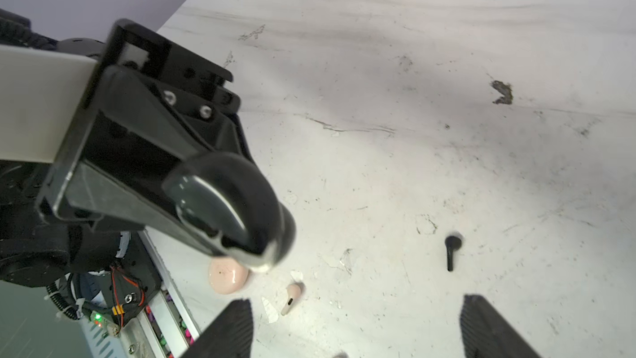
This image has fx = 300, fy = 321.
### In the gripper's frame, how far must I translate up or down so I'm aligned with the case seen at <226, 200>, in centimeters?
up: 2.9

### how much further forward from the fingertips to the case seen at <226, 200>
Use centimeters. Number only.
1.6

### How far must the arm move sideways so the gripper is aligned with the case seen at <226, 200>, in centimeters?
left: 4.1

